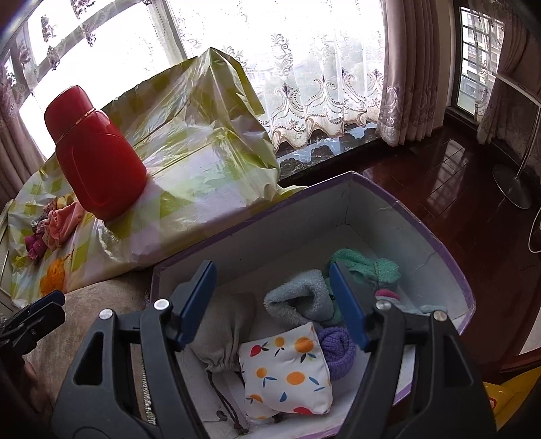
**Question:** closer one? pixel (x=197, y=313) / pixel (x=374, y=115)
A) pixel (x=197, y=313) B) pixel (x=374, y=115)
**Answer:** A

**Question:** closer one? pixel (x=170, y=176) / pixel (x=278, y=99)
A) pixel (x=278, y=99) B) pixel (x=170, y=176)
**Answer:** B

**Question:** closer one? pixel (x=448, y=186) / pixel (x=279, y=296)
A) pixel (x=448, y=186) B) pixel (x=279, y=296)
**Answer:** B

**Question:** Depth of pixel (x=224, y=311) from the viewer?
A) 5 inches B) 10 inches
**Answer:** B

